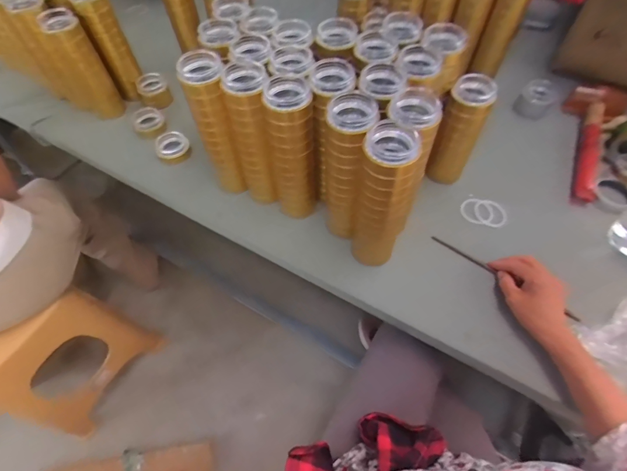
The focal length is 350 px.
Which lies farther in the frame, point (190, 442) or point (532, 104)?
point (190, 442)

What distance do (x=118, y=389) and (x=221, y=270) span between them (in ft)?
1.527

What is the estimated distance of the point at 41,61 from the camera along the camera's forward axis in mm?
742

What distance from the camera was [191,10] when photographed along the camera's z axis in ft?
2.569

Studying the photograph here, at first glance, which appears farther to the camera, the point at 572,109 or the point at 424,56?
the point at 572,109

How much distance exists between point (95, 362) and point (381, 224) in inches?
47.15

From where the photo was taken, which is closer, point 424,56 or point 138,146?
point 424,56

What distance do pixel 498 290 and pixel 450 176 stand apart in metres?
0.248

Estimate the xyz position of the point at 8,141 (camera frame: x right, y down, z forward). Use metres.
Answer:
(-1.068, -0.330, 1.216)

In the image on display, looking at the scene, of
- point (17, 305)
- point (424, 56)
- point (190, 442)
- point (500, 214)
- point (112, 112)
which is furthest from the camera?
point (190, 442)

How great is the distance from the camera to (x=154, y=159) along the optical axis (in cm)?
73.7

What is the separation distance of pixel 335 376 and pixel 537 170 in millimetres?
845

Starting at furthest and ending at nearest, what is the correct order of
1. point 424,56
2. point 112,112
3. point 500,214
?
point 112,112 > point 500,214 > point 424,56

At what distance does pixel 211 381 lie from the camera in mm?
1088

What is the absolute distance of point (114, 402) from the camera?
3.442 ft

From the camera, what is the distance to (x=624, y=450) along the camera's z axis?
37.3cm

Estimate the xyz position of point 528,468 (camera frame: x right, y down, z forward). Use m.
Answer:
(0.191, 0.207, 0.309)

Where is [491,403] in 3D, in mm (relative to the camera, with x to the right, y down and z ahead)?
(530, 500, 1035)

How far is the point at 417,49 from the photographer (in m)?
0.514

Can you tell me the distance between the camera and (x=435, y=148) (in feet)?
2.204

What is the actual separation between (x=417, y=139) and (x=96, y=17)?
0.704 m

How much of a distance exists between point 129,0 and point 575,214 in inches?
55.87

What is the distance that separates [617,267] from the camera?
626 millimetres
